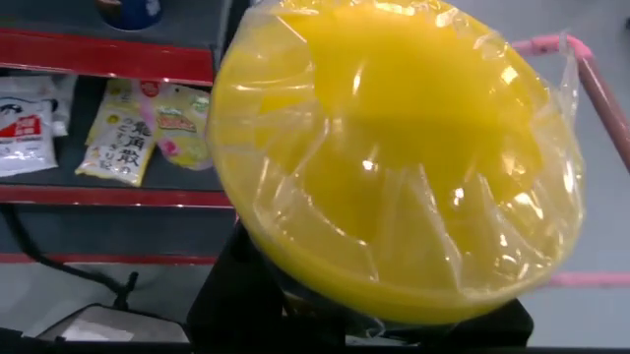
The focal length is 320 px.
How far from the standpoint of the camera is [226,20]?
37.6 cm

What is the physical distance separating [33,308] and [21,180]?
56.6cm

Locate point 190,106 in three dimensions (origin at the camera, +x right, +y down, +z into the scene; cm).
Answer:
(-23.1, -13.4, 60.2)

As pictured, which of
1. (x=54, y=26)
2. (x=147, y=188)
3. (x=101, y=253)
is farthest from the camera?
(x=101, y=253)

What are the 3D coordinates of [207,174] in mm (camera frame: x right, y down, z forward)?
(-244, -8, 736)

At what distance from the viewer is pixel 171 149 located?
685 millimetres

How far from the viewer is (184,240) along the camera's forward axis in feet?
3.460

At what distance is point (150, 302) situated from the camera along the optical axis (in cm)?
103.9

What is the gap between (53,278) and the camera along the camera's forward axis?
101.8cm

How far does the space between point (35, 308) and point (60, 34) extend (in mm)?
1038

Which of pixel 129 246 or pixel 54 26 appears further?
pixel 129 246

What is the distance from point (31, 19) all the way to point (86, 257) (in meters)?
0.897

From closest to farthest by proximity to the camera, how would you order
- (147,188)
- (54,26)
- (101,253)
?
(54,26)
(147,188)
(101,253)

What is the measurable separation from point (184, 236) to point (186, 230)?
0.020m

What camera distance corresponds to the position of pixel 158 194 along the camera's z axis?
713 millimetres

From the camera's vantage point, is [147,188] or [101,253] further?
[101,253]

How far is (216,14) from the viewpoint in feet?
1.216

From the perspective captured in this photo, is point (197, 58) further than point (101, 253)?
No

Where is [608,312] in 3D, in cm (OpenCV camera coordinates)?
(112.1, 51.0, 123.8)

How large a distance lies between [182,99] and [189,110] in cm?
2.3

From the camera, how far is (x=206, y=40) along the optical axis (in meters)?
0.352

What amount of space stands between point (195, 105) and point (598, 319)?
1.595m

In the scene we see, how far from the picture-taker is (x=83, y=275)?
1019mm
